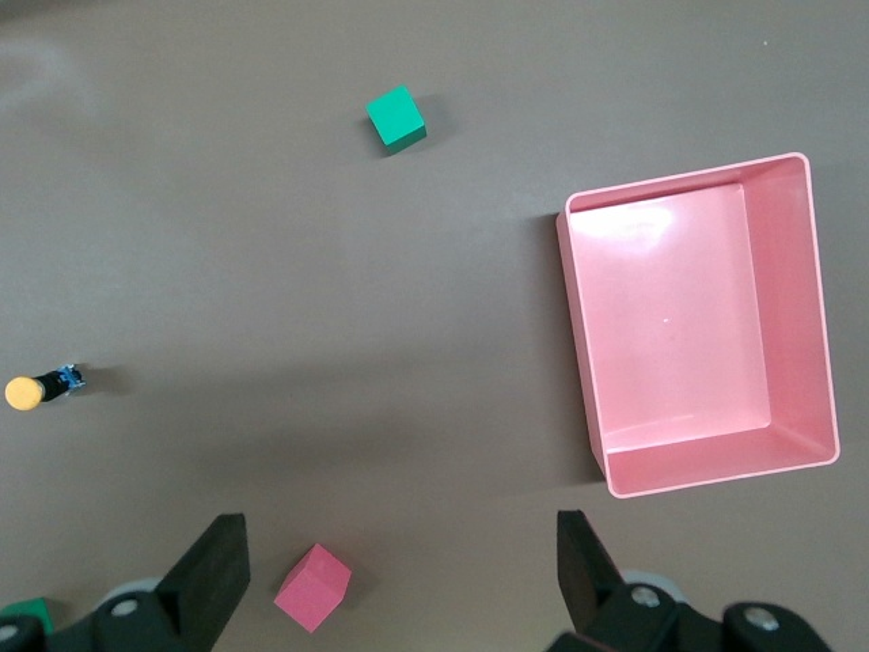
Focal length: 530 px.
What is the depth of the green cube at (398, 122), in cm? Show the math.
True size ≈ 5.8 cm
Edges: (384, 95), (410, 144)
Size in pixels = √((410 − 384)² + (144 − 95)²) = 55 px
Depth = focal length × true size ÷ size in pixels = 530 × 5.8 ÷ 55 = 55.9 cm
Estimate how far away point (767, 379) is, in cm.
63.1
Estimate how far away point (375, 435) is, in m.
0.654
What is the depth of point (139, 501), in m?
0.672
